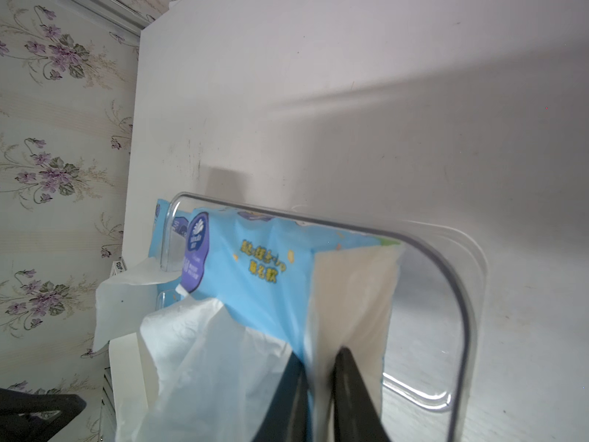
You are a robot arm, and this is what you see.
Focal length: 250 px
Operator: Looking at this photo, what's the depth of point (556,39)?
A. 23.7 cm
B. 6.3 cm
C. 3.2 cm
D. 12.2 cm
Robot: D
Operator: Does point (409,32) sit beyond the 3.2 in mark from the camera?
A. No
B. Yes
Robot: B
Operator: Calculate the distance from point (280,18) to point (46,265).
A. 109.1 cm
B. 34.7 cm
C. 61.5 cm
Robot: C
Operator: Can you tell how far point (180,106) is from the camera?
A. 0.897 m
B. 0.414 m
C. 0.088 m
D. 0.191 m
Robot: B
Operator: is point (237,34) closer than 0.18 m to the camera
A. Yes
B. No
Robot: B
